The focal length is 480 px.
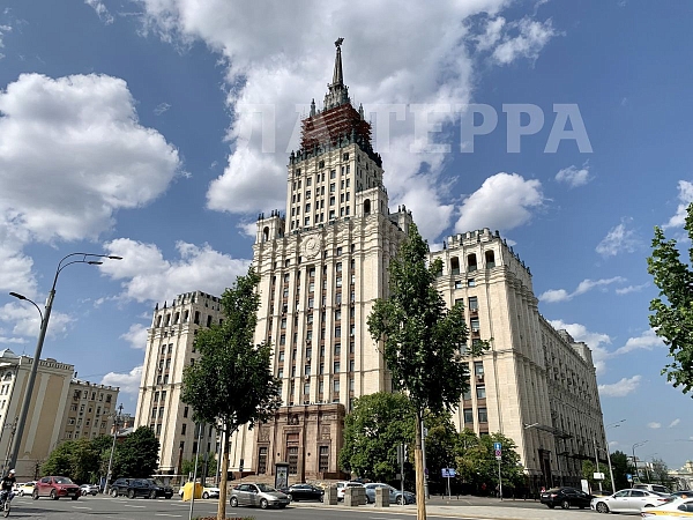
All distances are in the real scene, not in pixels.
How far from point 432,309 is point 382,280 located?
2199 inches

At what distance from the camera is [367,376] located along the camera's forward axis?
67.5 m

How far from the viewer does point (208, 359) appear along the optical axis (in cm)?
2092

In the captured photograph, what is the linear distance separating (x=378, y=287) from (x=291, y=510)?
4443cm

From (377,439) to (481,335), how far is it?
21.8 m

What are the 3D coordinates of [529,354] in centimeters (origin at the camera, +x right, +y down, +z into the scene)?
(2539, 1306, 6606)

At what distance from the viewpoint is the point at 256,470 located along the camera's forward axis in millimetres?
67125

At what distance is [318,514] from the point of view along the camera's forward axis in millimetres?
25062

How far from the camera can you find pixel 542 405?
65.8 m

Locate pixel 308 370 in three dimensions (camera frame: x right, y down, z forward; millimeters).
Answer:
(-5719, 16806, 72562)

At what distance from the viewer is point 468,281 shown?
67.4 m

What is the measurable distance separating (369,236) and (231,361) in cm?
5690

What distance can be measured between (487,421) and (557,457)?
1527 centimetres

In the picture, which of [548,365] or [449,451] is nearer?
[449,451]

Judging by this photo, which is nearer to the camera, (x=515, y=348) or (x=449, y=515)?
(x=449, y=515)

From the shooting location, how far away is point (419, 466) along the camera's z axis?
15.9 meters

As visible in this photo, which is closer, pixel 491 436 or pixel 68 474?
pixel 491 436

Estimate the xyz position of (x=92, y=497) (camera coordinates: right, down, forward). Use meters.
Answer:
(-23.36, 21.87, 43.88)

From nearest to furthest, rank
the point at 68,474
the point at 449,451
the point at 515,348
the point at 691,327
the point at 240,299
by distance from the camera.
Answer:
the point at 691,327 < the point at 240,299 < the point at 449,451 < the point at 515,348 < the point at 68,474

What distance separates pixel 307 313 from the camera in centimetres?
7656

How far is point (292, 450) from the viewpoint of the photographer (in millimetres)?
65375

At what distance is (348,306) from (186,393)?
173 ft

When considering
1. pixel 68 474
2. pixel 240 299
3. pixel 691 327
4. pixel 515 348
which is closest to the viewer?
pixel 691 327
